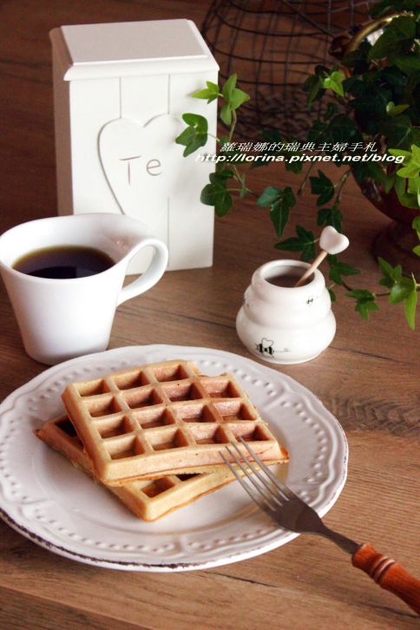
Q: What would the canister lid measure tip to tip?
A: 10.6 cm.
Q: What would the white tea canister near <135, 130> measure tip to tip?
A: 17.5 cm.
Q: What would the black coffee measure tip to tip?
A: 6.7 cm.
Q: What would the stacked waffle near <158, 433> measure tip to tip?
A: 14.0 cm.
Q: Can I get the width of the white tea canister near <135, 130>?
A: 11.4 cm.
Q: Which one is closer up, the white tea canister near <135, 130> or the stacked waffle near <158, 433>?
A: The stacked waffle.
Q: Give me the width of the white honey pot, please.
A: 6.8 cm.
